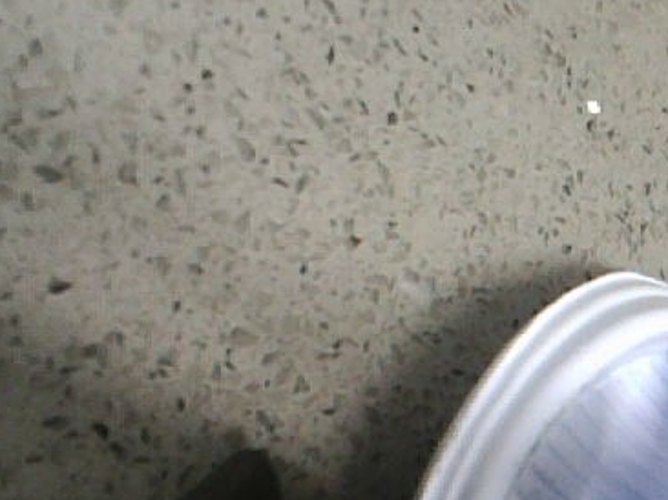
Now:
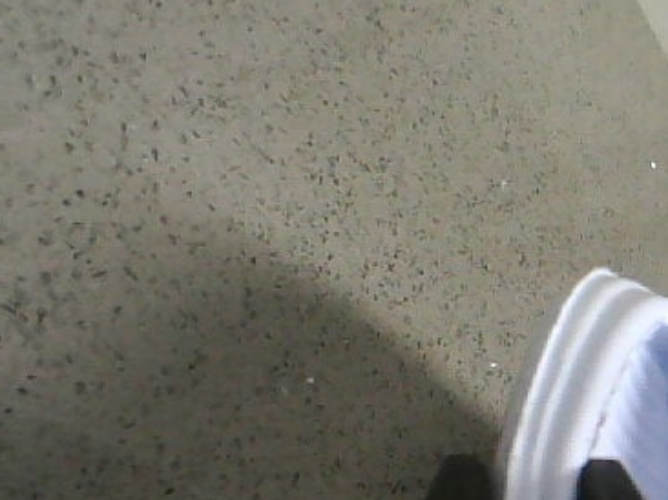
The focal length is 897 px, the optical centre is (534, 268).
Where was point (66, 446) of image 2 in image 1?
hidden
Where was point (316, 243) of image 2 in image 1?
out of view
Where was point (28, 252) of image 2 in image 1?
[637, 161]
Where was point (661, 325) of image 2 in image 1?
moved
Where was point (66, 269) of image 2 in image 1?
[665, 181]
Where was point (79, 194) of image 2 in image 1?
out of view
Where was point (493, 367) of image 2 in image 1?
out of view
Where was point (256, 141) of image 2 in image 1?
out of view
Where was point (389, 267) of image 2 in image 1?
out of view
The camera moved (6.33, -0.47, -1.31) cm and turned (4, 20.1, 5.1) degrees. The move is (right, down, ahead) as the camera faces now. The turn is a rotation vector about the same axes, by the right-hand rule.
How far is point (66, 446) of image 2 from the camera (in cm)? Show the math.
Match in image 1: hidden, so can't triangulate
Depth by eye: about 19.4 cm
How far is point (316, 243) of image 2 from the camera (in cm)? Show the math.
Match in image 1: out of view, so can't triangulate
Depth by eye: about 27.5 cm
